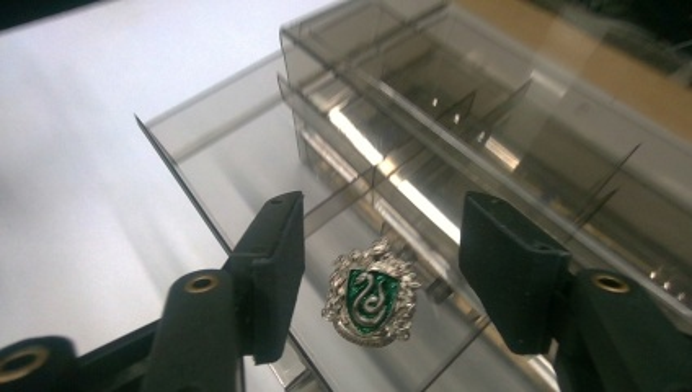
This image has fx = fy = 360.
Of the surface at (113,242) and the surface at (95,23), the one in front from the camera's view is the surface at (113,242).
In the depth comparison of the surface at (87,139) and the surface at (150,249), the closer one is the surface at (150,249).
From the lens, the drawer seen at (204,164) is about 0.257 m away.
The range from the camera to the surface at (317,165) is 0.252 m.
The distance from the camera to the surface at (131,172) is 0.252 m.
The Euclidean distance from the surface at (87,139) to the drawer seen at (204,164) measures 0.096 m.
In camera coordinates, the surface at (124,201) has a depth of 0.239 m.
Straight-line distance, the surface at (131,172) to the surface at (113,242): 0.054 m.
